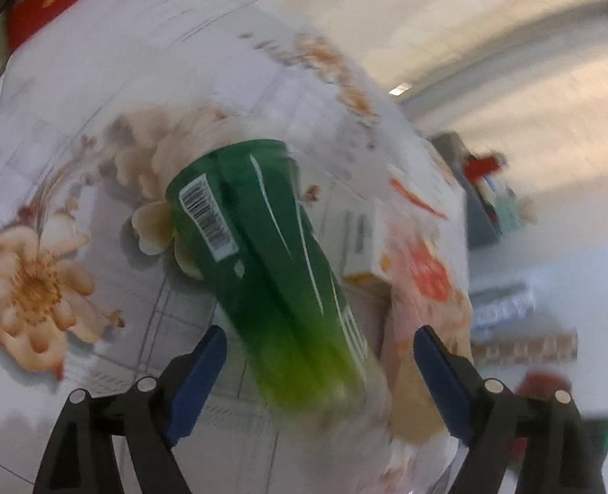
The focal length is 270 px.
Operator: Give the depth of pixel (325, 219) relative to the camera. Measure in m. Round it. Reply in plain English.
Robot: Relative to the camera, pixel (325, 219) sits at a depth of 0.23 m.
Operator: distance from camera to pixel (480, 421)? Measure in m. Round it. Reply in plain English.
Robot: Pixel (480, 421) appears at a camera distance of 0.06 m.
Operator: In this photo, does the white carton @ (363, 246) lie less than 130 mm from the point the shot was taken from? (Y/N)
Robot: N
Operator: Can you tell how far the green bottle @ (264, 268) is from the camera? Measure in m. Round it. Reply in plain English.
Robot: The green bottle @ (264, 268) lies at roughly 0.10 m from the camera.
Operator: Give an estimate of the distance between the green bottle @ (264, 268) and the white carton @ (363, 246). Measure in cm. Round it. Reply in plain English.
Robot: The Euclidean distance from the green bottle @ (264, 268) to the white carton @ (363, 246) measures 13 cm.
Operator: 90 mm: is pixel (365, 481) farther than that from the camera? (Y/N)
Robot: Y
